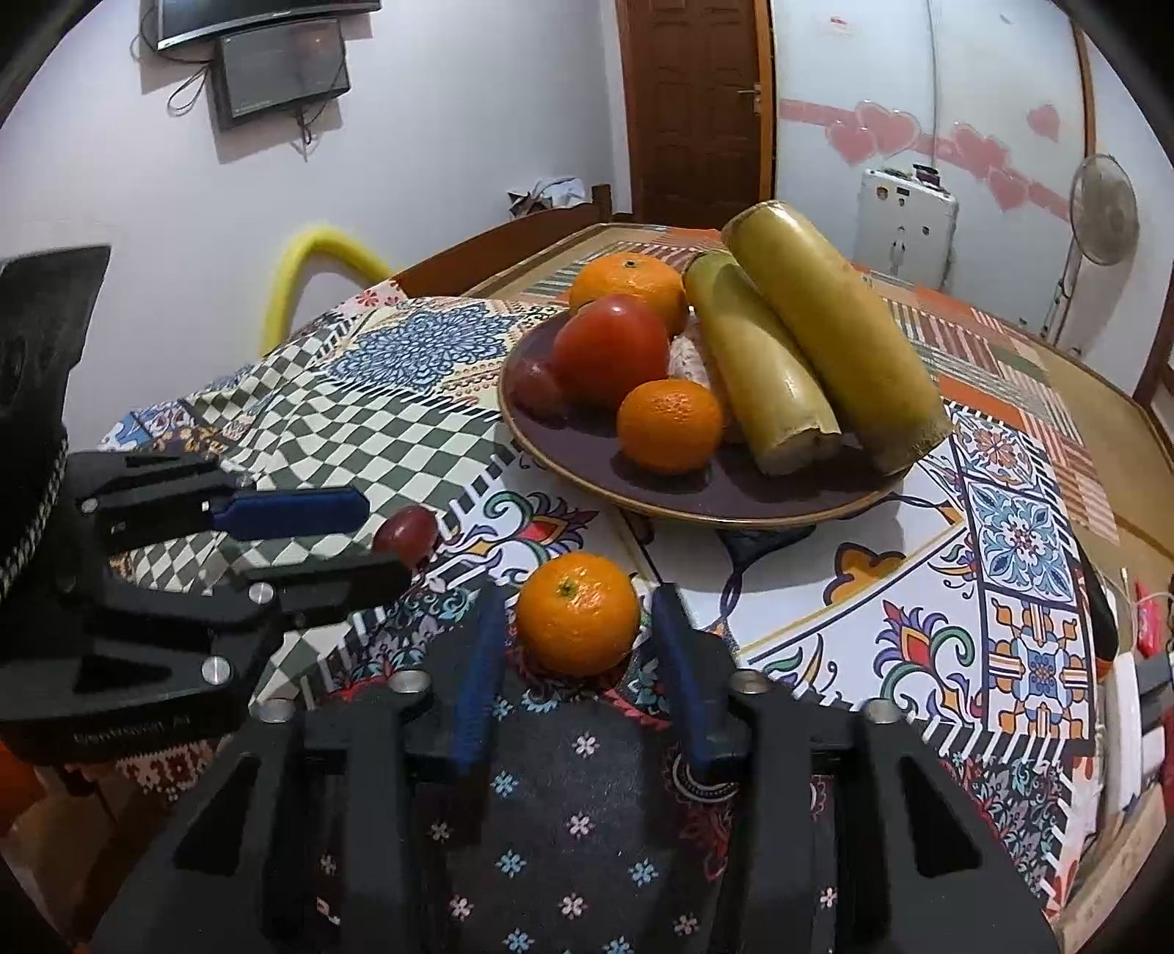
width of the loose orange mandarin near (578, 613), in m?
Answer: 0.032m
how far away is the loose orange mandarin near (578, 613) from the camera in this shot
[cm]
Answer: 10.7cm
